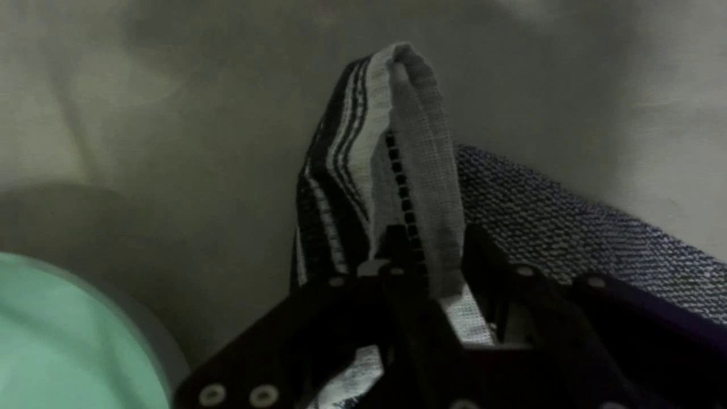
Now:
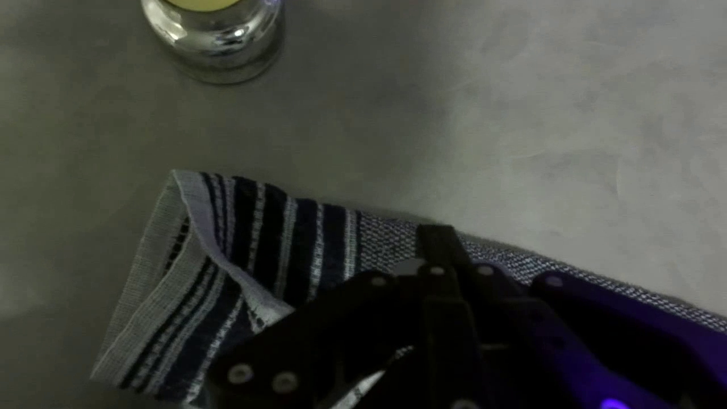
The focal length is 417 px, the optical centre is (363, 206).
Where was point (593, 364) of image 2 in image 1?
on the gripper
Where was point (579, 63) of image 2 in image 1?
out of view
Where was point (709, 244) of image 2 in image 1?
out of view
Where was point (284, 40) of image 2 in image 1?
out of view
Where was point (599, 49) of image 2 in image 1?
out of view
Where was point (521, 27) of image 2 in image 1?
out of view
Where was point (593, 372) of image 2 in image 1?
on the gripper
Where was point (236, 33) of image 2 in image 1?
out of view
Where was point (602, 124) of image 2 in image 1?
out of view
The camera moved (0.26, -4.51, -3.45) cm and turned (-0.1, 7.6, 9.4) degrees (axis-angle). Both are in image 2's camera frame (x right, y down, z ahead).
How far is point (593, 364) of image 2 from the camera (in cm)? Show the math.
In image 1: it moves with the camera, so can't triangulate
Depth by eye ≈ 7.9 cm
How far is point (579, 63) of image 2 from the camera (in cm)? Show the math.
In image 1: out of view, so can't triangulate
Depth by eye ≈ 30.7 cm
